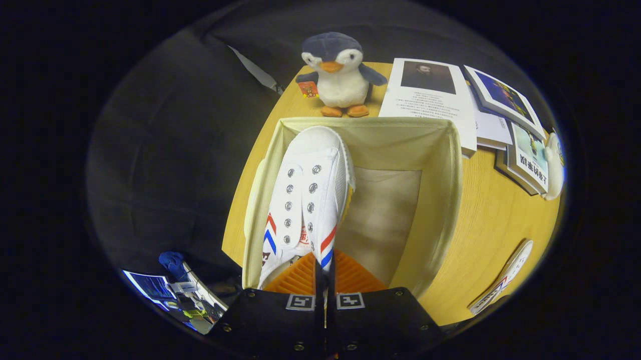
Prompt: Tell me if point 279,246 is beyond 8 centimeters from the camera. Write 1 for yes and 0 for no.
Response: 1

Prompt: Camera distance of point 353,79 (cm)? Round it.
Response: Point 353,79 sits 24 centimeters from the camera.

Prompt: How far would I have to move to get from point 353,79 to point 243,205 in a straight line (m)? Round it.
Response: distance from point 353,79 to point 243,205 is roughly 0.44 meters

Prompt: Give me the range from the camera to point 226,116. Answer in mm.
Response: From the viewpoint of this photo, point 226,116 is 620 millimeters away.

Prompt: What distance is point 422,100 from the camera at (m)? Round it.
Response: The depth of point 422,100 is 0.21 meters.

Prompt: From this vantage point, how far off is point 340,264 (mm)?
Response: The estimated depth of point 340,264 from the camera is 110 millimeters.

